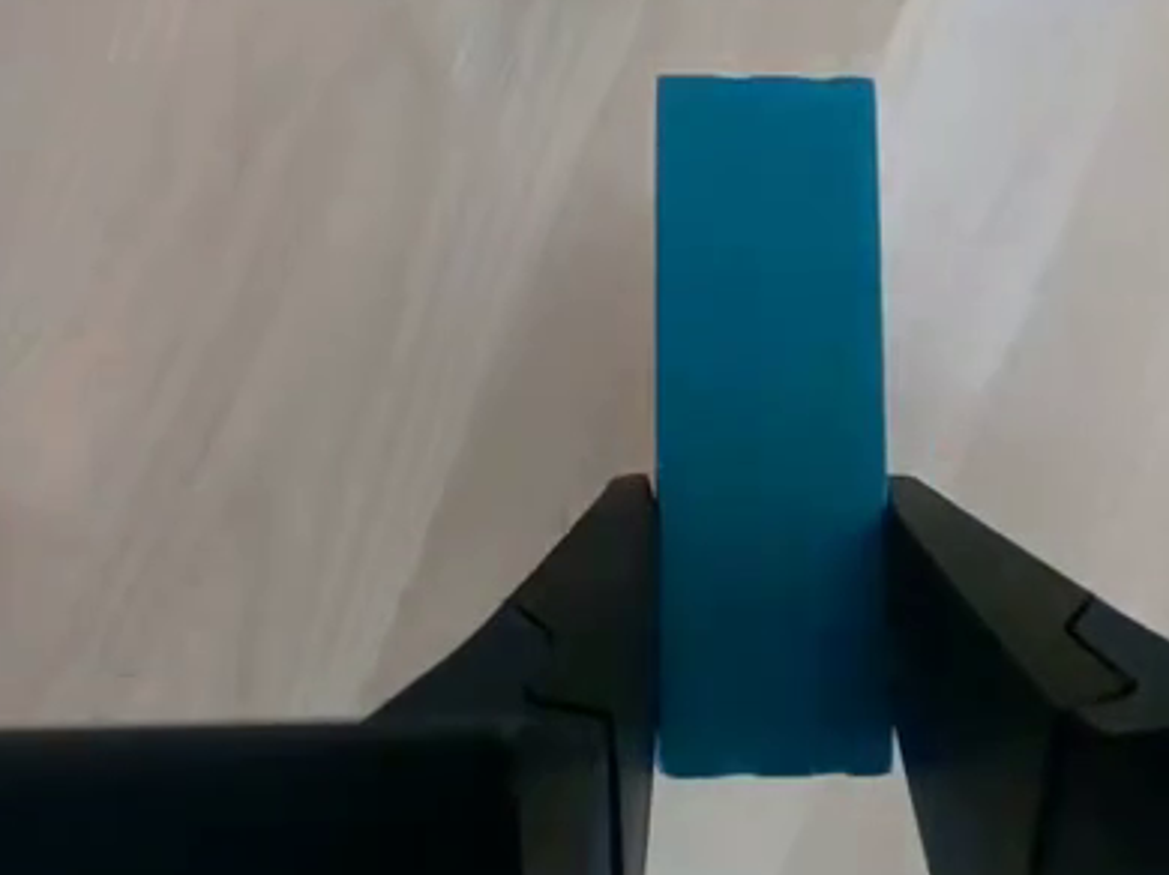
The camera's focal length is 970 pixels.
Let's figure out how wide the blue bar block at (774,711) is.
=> roughly 0.023 m
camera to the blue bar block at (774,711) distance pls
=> roughly 0.096 m
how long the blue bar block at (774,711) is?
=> roughly 0.072 m
